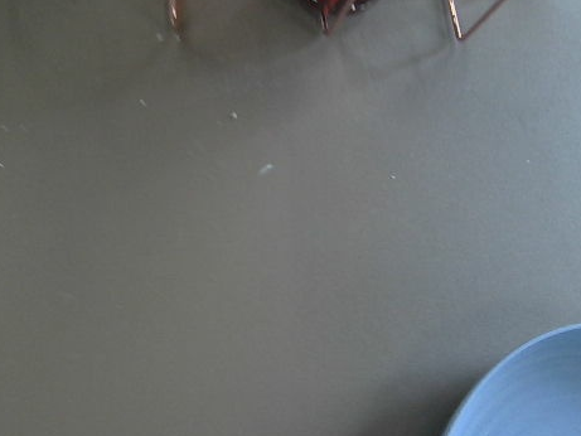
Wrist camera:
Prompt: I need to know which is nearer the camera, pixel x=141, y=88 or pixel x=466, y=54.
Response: pixel x=141, y=88

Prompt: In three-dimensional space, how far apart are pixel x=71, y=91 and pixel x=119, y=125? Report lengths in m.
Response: 0.029

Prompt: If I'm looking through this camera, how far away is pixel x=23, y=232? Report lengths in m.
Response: 0.273

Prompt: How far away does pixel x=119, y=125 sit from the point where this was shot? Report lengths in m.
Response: 0.302

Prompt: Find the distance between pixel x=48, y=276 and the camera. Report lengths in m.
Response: 0.271

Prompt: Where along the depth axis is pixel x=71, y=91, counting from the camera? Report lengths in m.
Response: 0.300

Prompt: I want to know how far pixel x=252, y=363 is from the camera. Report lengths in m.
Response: 0.285

